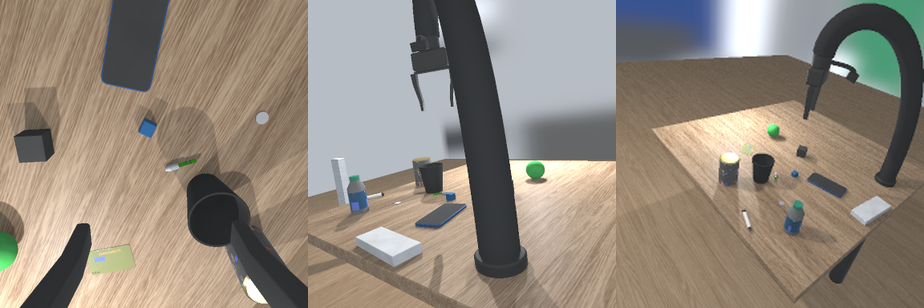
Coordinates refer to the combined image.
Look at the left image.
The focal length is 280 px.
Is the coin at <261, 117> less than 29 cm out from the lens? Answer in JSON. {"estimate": false}
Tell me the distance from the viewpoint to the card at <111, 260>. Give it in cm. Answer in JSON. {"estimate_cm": 52.3}
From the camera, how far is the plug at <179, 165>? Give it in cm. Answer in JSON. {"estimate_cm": 45.8}
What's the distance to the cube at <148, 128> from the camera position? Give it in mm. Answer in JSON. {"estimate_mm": 422}
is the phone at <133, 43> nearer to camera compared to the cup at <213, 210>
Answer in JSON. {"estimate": true}
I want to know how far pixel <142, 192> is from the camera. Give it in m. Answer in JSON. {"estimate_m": 0.481}
